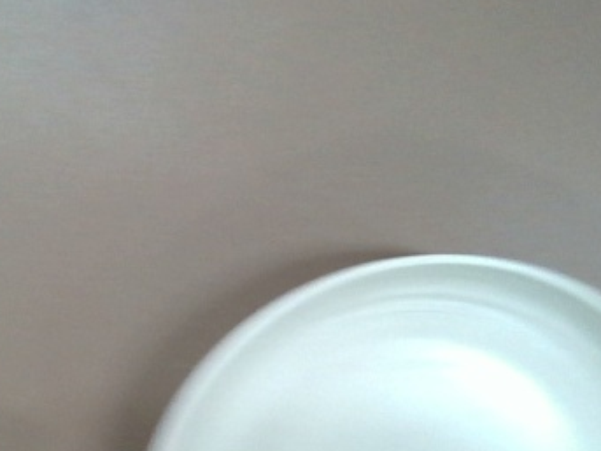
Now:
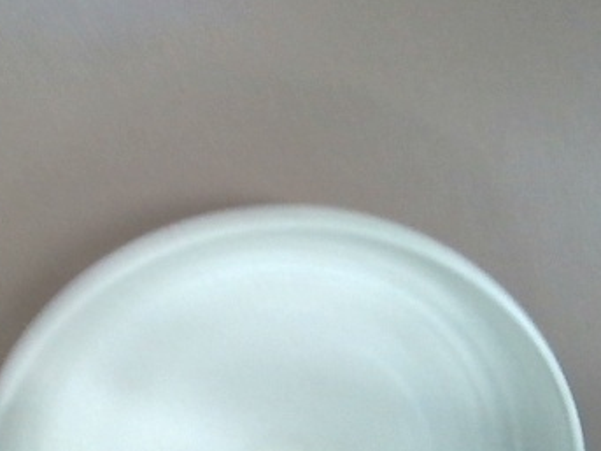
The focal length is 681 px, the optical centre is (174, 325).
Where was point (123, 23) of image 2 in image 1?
[291, 91]
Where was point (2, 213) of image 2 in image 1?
[171, 255]
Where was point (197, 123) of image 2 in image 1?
[353, 179]
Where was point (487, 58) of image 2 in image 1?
out of view
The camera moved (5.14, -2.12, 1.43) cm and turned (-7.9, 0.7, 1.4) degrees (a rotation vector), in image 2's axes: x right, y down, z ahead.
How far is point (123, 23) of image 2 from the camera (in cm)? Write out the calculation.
Match in image 1: (291, 91)
Lens distortion: small
Corrected for the turn = (291, 91) rotated by (7.9, -0.7, -1.4) degrees = (282, -22)
Shift in x = 282 - 123 = 159 px
Pixels from centre = 282 - 174 = 108 px
Depth = (focal length * move right - pixels from centre * move ahead) / shift = (681 * 5.14 - 108 * 1.43) / 159 = (3500.34 - 154.44) / 159 = 3345.9 / 159 = 21.0 cm
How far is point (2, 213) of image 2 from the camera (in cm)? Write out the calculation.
Match in image 1: (171, 255)
Lens distortion: small
Corrected for the turn = (171, 255) rotated by (7.9, -0.7, -1.4) degrees = (160, 158)
Shift in x = 160 - 2 = 158 px
Pixels from centre = 160 - 174 = -14 px
Depth = (focal length * move right - pixels from centre * move ahead) / shift = (681 * 5.14 - (-14) * 1.43) / 158 = (3500.34 - (-20.02)) / 158 = 3520.36 / 158 = 22.3 cm
